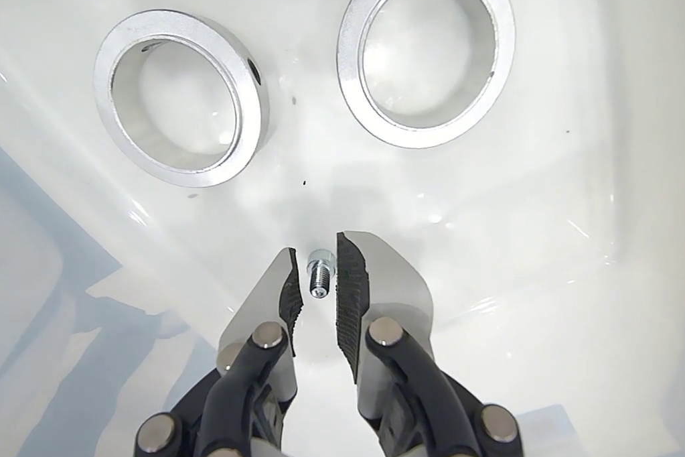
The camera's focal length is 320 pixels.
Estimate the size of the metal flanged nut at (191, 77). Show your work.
Actual span ≈ 4.9 cm
Opposite edges: (135, 163), (224, 28)
Apparent span = √((224 - 135)² + (163 - 28)²) = 162 px
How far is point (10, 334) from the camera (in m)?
0.188
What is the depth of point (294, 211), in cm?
12.8
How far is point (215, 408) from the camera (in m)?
0.068
